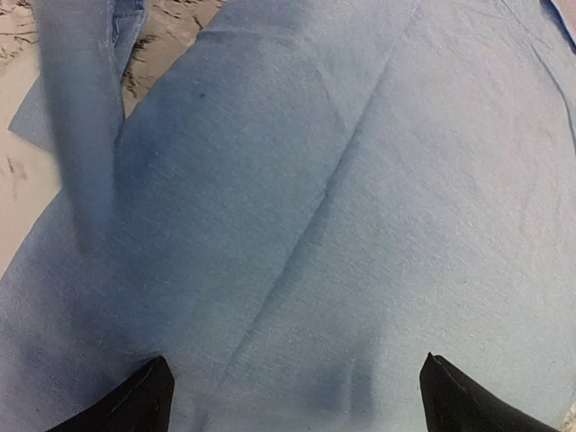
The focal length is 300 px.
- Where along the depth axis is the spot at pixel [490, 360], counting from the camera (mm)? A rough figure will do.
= 141
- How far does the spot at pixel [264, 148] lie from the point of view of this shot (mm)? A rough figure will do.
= 107
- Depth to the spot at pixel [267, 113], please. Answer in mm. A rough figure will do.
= 108
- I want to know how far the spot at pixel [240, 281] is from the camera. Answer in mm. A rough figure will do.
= 103
